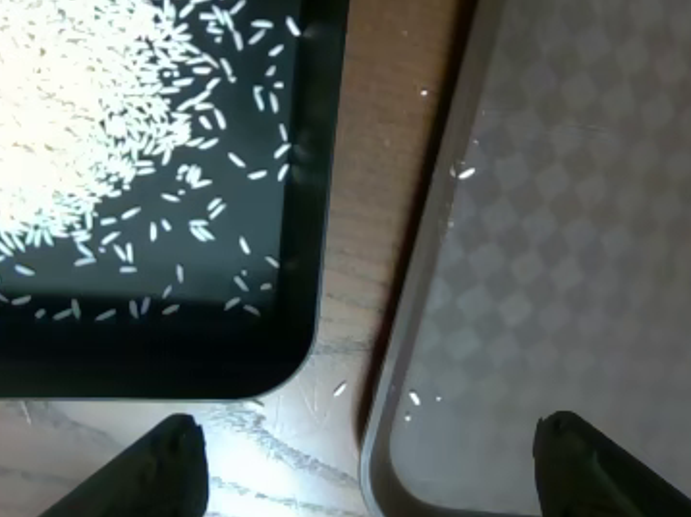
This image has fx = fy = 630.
how much left or right till im lined up with the brown tray at (690, 205)
a) 13 centimetres left b) 13 centimetres right
-> b)
Give me the depth of the brown tray at (690, 205).
a) 39 centimetres b) 26 centimetres c) 92 centimetres d) 60 centimetres
-> b)
